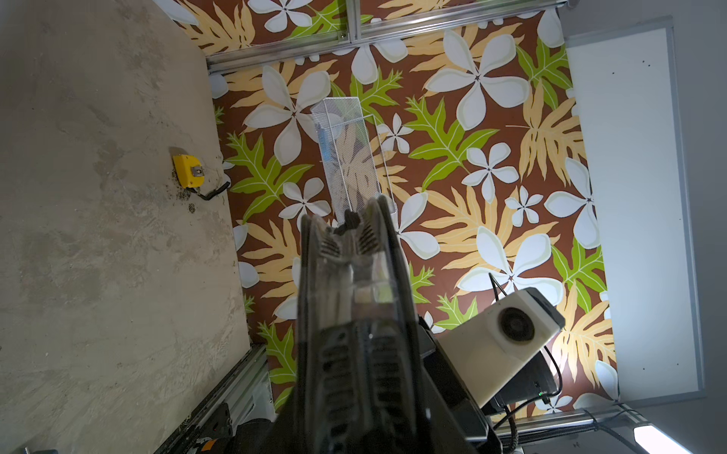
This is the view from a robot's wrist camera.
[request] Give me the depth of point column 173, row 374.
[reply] 40 cm.
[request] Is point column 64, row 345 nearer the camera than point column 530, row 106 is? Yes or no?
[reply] Yes.
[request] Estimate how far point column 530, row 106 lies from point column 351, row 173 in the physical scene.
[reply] 50 cm.
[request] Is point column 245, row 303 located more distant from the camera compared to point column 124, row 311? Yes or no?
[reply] Yes.
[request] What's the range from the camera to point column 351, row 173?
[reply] 69 cm.
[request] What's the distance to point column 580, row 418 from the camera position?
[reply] 66 cm.
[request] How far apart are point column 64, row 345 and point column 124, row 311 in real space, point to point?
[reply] 7 cm.
